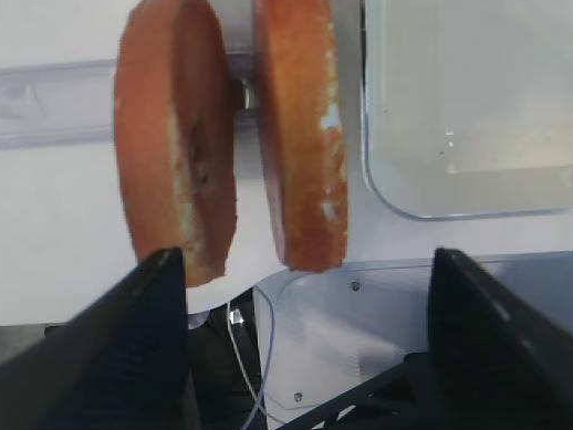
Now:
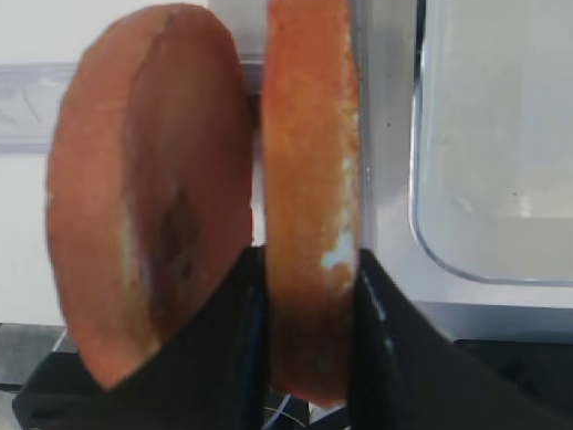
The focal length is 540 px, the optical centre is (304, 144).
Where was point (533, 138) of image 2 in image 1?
[453, 107]
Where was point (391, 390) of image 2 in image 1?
on the gripper
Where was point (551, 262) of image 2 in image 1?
[476, 203]
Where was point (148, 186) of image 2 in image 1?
[185, 99]
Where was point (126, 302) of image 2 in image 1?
[173, 178]
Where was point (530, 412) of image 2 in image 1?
on the gripper
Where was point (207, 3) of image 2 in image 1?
hidden
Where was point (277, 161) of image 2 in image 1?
[282, 64]
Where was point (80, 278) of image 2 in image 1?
[140, 160]
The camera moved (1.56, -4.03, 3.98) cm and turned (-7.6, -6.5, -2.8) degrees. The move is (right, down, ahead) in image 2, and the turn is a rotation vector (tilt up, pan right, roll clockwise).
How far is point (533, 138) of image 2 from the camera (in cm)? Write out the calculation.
In image 1: (453, 107)
Lens distortion: small
Without the rotation = (453, 107) rotated by (7.6, 6.5, 2.8) degrees = (528, 40)
Parallax in y = 40 - 138 = -98 px
Pixels from centre = 40 - 144 = -104 px
Depth = (focal length × move down - pixels from centre × move ahead) / parallax = (540 × (-4.03) - (-104) × 3.98) / (-98) = (-2176.2 - (-413.92)) / (-98) = -1762.28 / (-98) = 18.0 cm
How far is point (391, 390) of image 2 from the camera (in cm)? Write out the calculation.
In image 1: it moves with the camera, so can't triangulate
Depth ≈ 6.8 cm
